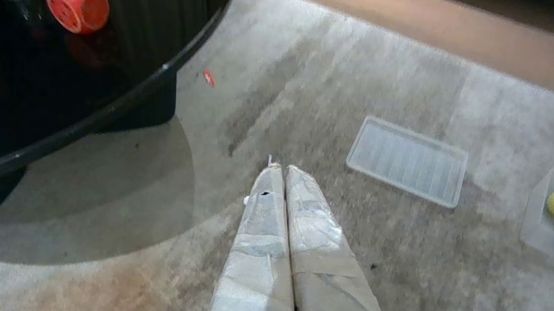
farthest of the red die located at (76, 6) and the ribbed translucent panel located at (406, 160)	The ribbed translucent panel
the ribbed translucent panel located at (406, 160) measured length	10.8 inches
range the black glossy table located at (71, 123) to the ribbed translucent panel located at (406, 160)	30.7 inches
